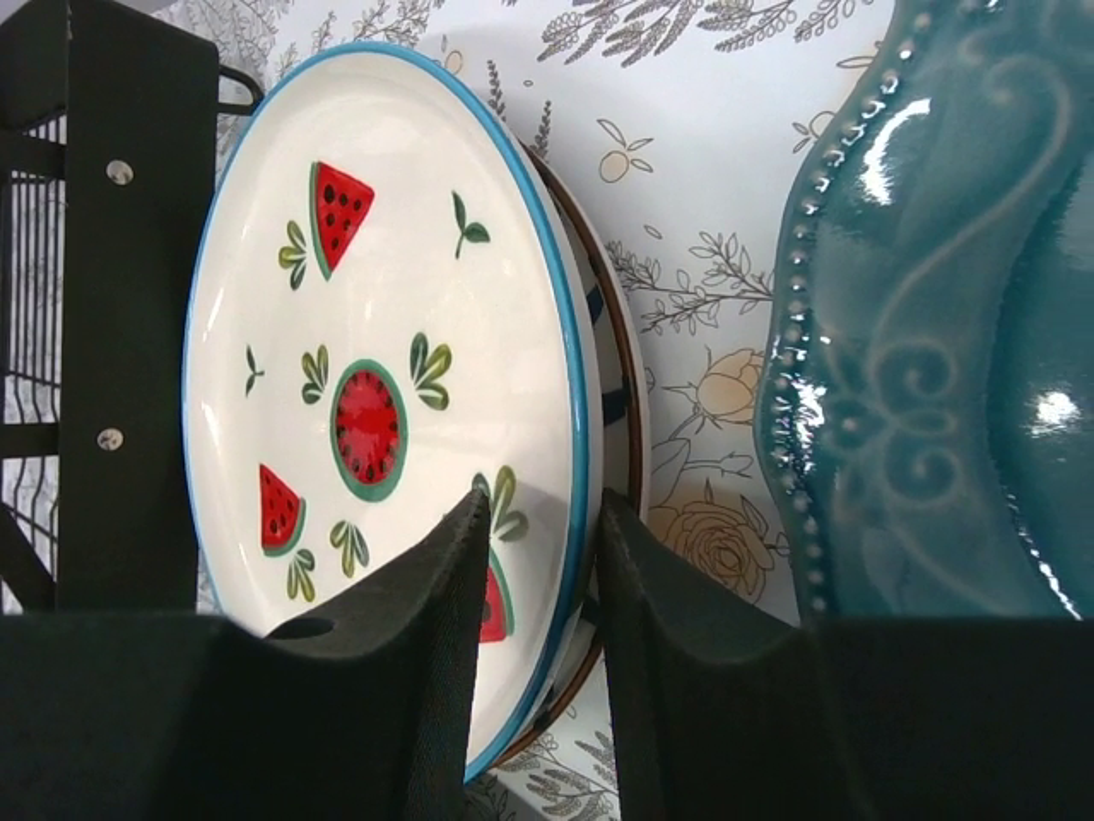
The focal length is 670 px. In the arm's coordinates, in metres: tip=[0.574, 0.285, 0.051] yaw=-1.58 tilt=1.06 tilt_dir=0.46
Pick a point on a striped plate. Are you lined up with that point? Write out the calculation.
Striped plate: at (619, 411)
Spot straight below the gripper: (555, 502)
Offset right in the image ≈ 0.016 m
Offset up in the image ≈ 0.020 m
Image right, in the arm's axes = (cos(yaw), sin(yaw)) = (cos(-1.58), sin(-1.58)) = (-0.009, -1.000)
Image up, in the arm's axes = (-sin(yaw), cos(yaw)) = (1.000, -0.009)
Move = offset right × image right + offset up × image up = 0.016 × (-0.009, -1.000) + 0.020 × (1.000, -0.009) = (0.020, -0.016) m
Target = tip + move = (0.574, 0.285) + (0.020, -0.016) = (0.594, 0.269) m
Distance to move = √(0.020² + (-0.016)²) = 0.026 m
Lined up (within 0.02 m)? 0.026 ≥ 0.02, so no
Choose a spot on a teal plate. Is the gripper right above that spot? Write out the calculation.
Teal plate: at (958, 342)
Spot straight below the gripper: (555, 502)
Offset right in the image ≈ 0.078 m
Offset up in the image ≈ 0.031 m
Image right, in the arm's axes = (cos(yaw), sin(yaw)) = (cos(-1.58), sin(-1.58)) = (-0.009, -1.000)
Image up, in the arm's axes = (-sin(yaw), cos(yaw)) = (1.000, -0.009)
Move = offset right × image right + offset up × image up = 0.078 × (-0.009, -1.000) + 0.031 × (1.000, -0.009) = (0.030, -0.078) m
Target = tip + move = (0.574, 0.285) + (0.030, -0.078) = (0.604, 0.207) m
Distance to move = √(0.030² + (-0.078)²) = 0.084 m
Lined up (within 0.02 m)? 0.084 ≥ 0.02, so no
